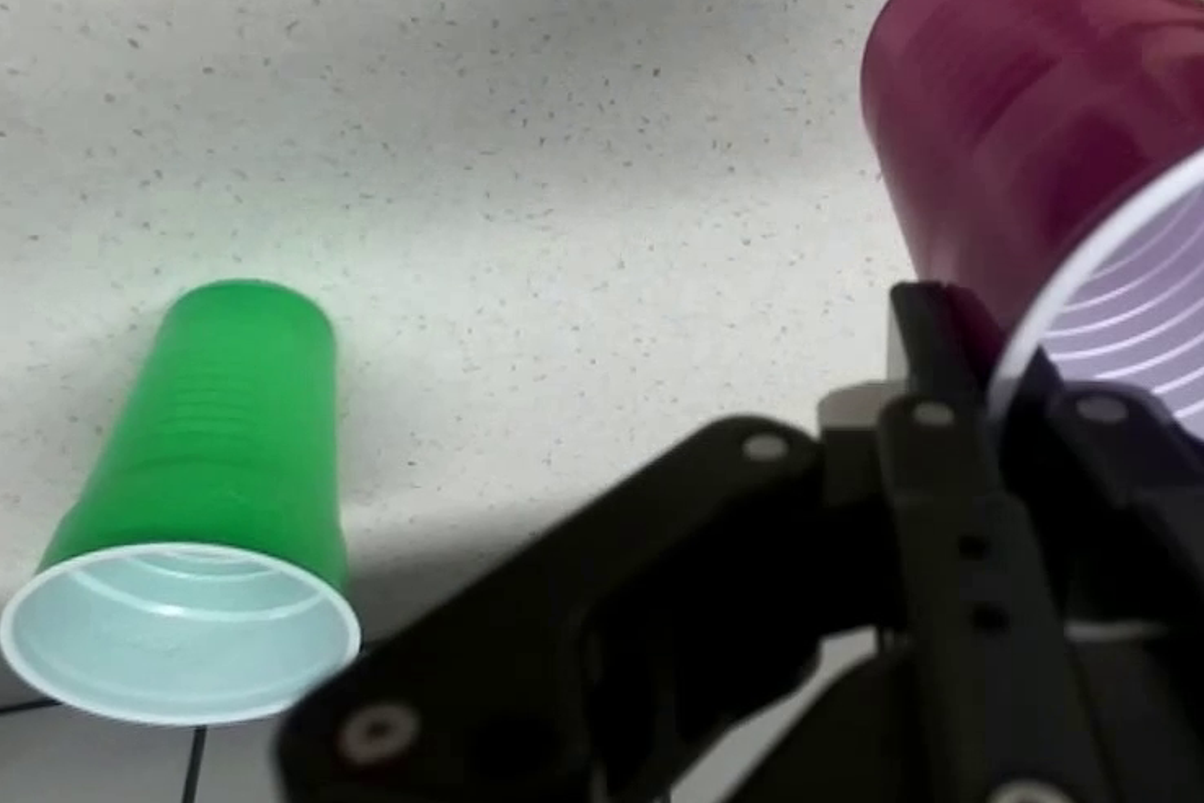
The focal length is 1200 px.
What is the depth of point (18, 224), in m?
0.386
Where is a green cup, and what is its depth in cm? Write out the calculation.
Location: (177, 625)
Edge pixels: (130, 720), (333, 351)
Apparent size = sqrt((333 - 130)**2 + (720 - 351)**2) = 421 px
Real size ~ 12.5 cm
Depth = focal length * real size / apparent size = 1200 * 12.5 / 421 = 35.6 cm
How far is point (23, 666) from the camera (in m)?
0.313
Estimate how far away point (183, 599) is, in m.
0.355
